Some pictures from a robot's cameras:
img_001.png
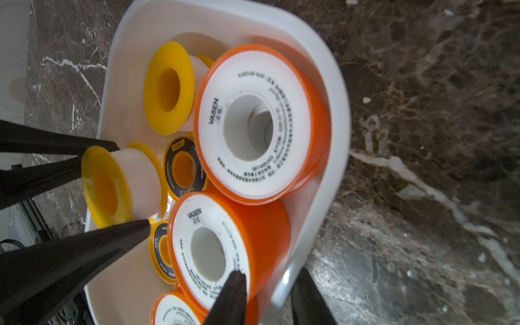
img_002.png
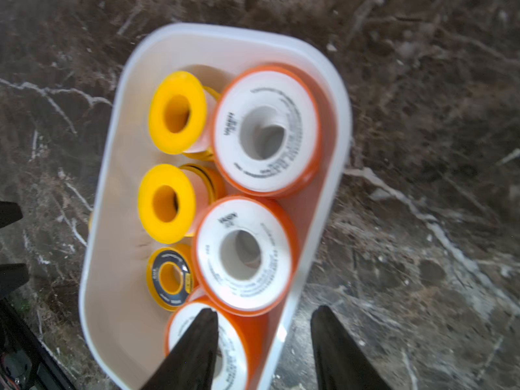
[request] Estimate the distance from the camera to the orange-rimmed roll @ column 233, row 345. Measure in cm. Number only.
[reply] 14.6
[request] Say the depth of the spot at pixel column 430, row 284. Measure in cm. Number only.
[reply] 14.9
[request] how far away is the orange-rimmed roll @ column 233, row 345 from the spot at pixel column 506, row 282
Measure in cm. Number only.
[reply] 17.8
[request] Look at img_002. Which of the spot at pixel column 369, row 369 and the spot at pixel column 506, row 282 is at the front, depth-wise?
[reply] spot at pixel column 369, row 369
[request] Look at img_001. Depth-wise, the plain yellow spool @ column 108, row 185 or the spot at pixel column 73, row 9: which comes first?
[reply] plain yellow spool @ column 108, row 185
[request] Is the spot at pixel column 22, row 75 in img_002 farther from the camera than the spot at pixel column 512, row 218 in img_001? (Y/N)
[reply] Y.
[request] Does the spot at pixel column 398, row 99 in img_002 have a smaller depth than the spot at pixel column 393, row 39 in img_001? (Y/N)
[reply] N.
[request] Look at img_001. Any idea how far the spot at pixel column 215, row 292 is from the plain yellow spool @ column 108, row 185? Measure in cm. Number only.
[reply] 9.1
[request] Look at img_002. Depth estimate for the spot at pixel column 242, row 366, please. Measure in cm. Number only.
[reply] 14.4
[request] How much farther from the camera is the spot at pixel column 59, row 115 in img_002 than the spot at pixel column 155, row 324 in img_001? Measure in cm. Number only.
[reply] 13.1
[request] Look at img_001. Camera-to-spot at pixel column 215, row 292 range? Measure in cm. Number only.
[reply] 12.6
